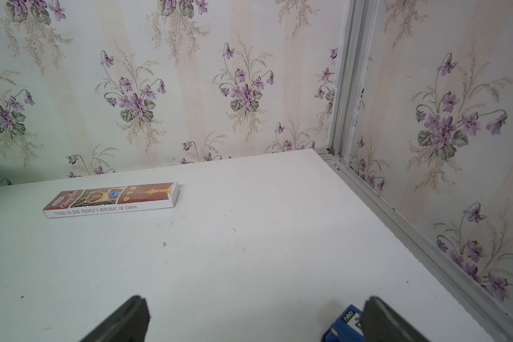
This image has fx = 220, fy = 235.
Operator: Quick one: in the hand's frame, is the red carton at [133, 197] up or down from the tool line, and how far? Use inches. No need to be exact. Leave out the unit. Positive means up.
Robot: -4
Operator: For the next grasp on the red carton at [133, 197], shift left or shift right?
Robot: left
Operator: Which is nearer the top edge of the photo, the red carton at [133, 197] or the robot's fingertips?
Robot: the red carton at [133, 197]
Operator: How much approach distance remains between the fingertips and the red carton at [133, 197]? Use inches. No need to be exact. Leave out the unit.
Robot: 9
